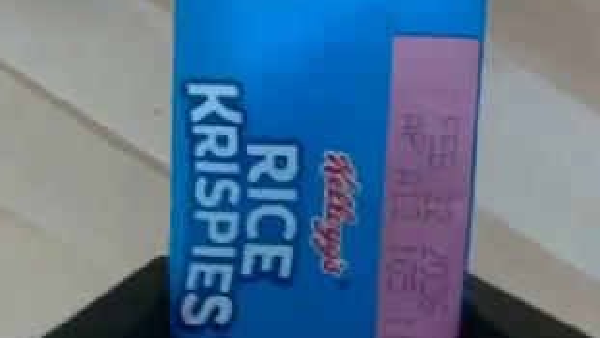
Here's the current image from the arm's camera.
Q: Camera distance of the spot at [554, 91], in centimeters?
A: Roughly 20 centimeters.
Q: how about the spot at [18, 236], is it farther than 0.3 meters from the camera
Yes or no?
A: no
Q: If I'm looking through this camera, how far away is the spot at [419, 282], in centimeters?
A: The camera is 9 centimeters from the spot at [419, 282].
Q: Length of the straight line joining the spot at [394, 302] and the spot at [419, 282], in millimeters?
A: They're about 4 millimeters apart.
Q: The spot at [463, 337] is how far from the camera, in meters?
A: Somewhere near 0.09 meters.
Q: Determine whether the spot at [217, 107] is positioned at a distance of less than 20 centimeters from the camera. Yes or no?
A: yes
